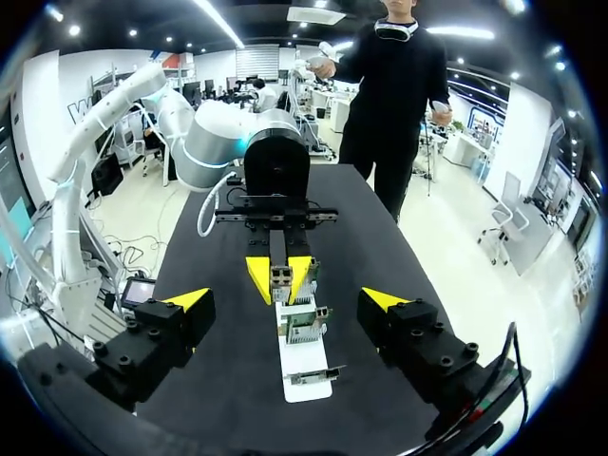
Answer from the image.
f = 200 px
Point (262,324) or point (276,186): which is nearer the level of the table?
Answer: point (262,324)
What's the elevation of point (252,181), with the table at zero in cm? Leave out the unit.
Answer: 27.2
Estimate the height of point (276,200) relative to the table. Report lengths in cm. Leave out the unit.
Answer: 25.2
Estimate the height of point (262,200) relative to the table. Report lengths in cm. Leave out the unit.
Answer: 25.3
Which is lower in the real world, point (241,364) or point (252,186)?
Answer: point (241,364)
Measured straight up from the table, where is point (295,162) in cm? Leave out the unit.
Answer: 29.4
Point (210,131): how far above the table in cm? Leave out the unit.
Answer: 29.5
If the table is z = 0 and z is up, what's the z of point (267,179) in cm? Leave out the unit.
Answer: 27.5
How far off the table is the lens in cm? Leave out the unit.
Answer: 37.8
